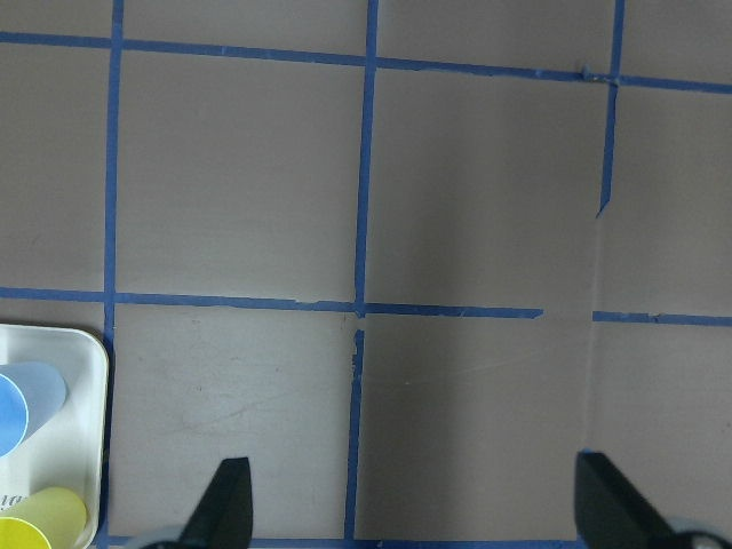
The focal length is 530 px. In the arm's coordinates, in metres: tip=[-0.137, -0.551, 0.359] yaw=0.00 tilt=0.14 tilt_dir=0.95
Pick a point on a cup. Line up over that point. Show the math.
Cup: pixel (31, 386)
Going straight down, the gripper lands at: (356, 334)
Error right in the picture ~ -0.279 m
Error up in the picture ~ -0.030 m
Picture right, in the arm's axes = (cos(yaw), sin(yaw)) = (cos(0.00), sin(0.00)) = (1.000, 0.000)
Picture up, in the arm's axes = (-sin(yaw), cos(yaw)) = (0.000, 1.000)
Move = error right * picture right + error up * picture up = -0.279 * (1.000, 0.000) + (-0.030) * (0.000, 1.000) = (-0.279, -0.030) m
New position = tip + move = (-0.137, -0.551) + (-0.279, -0.030) = (-0.416, -0.581) m
Distance to move = sqrt((-0.279)**2 + (-0.030)**2) = 0.281 m
Already lined up (within 0.02 m)? 0.281 >= 0.02, so no
